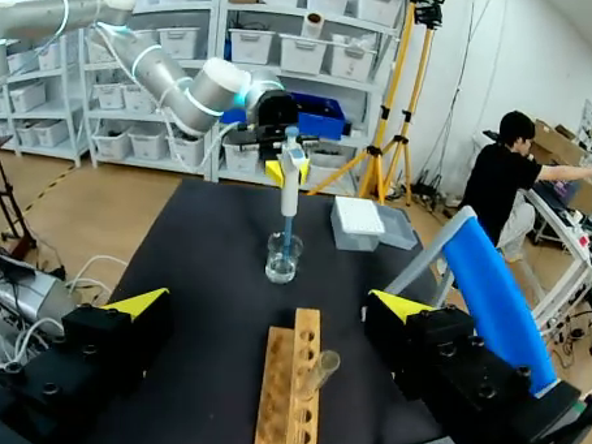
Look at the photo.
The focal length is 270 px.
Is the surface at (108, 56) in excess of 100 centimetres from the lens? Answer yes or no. Yes.
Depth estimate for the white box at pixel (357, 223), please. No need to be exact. 63 centimetres.
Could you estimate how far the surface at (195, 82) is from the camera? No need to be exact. I'd estimate 49 centimetres.
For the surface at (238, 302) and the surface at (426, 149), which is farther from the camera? The surface at (426, 149), by depth.
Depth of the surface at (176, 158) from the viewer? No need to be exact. It's about 202 centimetres away.
